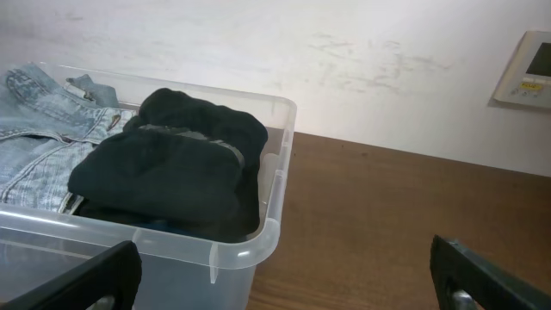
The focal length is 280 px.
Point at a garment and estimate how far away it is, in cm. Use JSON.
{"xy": [170, 172], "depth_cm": 19.4}
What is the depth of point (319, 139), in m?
0.611
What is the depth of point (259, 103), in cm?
38.1
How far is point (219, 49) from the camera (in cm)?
58.3
